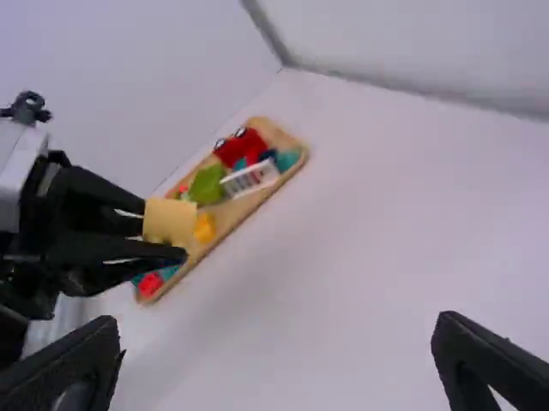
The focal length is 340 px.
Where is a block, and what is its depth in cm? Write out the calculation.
Position in the image: (204, 192)
Opposite edges: (205, 204), (207, 167)
Size in the image = √((207 − 205)² + (204 − 167)²) = 37 px
Real size ≈ 6.9 cm
Depth = focal length × real size / size in the image = 340 × 6.9 / 37 = 63.4 cm
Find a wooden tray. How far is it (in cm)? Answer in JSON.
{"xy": [229, 213], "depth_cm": 56.5}
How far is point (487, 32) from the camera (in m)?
0.351
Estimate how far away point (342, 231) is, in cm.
40.5
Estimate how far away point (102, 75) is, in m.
0.690
